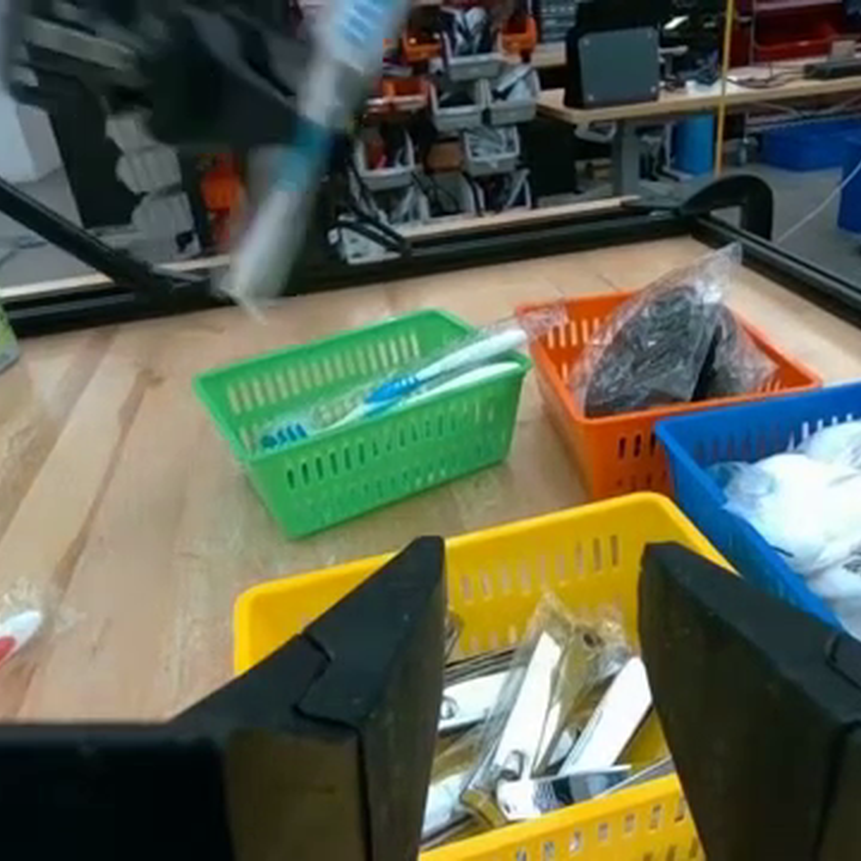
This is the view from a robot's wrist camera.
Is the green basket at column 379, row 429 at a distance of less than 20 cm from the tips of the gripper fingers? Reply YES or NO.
NO
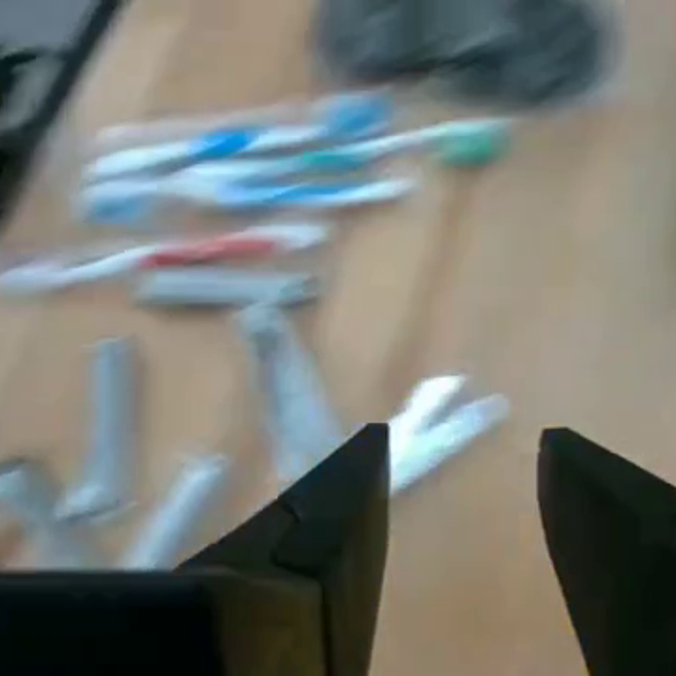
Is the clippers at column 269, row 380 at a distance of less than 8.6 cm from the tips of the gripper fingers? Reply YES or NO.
NO
